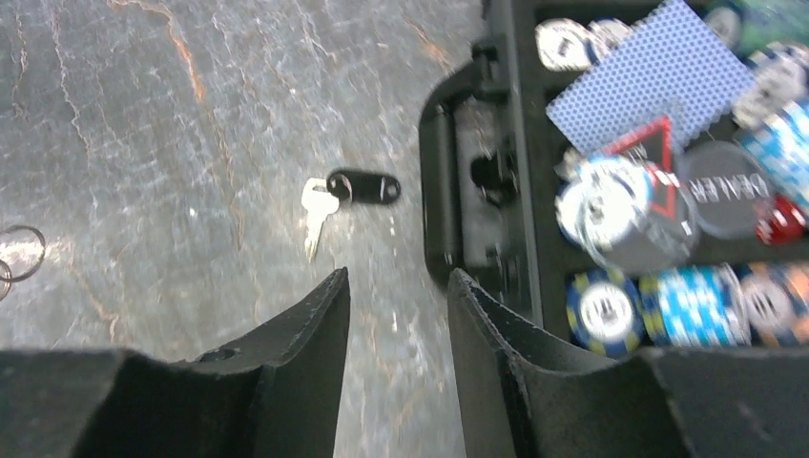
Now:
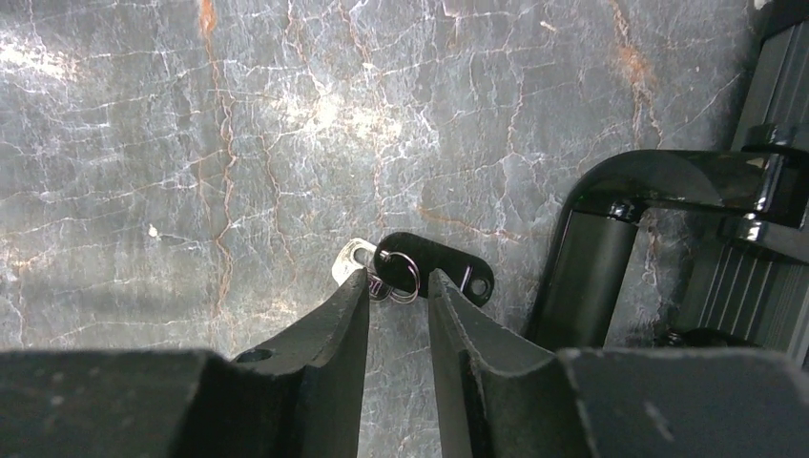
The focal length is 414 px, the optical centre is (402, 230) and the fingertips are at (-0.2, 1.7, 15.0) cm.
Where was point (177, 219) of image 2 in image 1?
[205, 201]
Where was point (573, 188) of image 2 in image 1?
[420, 115]
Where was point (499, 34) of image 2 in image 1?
[358, 56]
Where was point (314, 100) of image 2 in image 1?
[267, 116]
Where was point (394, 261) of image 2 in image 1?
[337, 184]
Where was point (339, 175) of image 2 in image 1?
[292, 149]
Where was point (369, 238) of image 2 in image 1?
[318, 176]
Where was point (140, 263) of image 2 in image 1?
[188, 232]
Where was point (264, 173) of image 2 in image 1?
[249, 161]
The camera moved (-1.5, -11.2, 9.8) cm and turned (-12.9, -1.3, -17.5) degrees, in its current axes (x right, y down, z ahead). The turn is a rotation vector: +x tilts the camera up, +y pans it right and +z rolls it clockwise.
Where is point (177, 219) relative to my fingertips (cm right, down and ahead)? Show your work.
In image 1: (205, 201)
Lens distortion: small
Corrected for the turn = (205, 201) rotated by (12.9, 1.3, 17.5) degrees = (238, 46)
Shift in y = 46 - 219 = -173 px
Pixels from centre = 46 - 230 = -184 px
Depth = (focal length * move down - pixels from centre * move ahead) / shift = (414 * (-11.2) - (-184) * 9.8) / (-173) = (-4636.8 - (-1803.2)) / (-173) = -2833.6 / (-173) = 16.4 cm
Right of the camera = (x - centre x) * depth / focal length = (177 - 402) * 16.4 / 414 = -8.9 cm
Down from the camera = (y - centre y) * depth / focal length = (219 - 230) * 16.4 / 414 = -0.4 cm
Offset = (right, down, depth) - fingertips = (-8.9, -0.4, 16.4) - (-0.2, 1.7, 15.0) = (-8.7, -2.1, 1.4) cm
Is that point where the fingertips would close? no
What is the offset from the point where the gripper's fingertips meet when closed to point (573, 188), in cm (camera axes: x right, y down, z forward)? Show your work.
In image 1: (420, 115)
Lens distortion: small
Corrected for the turn = (420, 115) rotated by (12.9, 1.3, 17.5) degrees = (483, 21)
Shift in y = 21 - 188 = -167 px
Pixels from centre = 21 - 230 = -209 px
Depth = (focal length * move down - pixels from centre * move ahead) / shift = (414 * (-11.2) - (-209) * 9.8) / (-167) = (-4636.8 - (-2048.2)) / (-167) = -2588.6 / (-167) = 15.5 cm
Right of the camera = (x - centre x) * depth / focal length = (573 - 402) * 15.5 / 414 = 6.4 cm
Down from the camera = (y - centre y) * depth / focal length = (188 - 230) * 15.5 / 414 = -1.6 cm
Offset = (right, down, depth) - fingertips = (6.4, -1.6, 15.5) - (-0.2, 1.7, 15.0) = (6.6, -3.3, 0.5) cm
Is that point where the fingertips would close? no
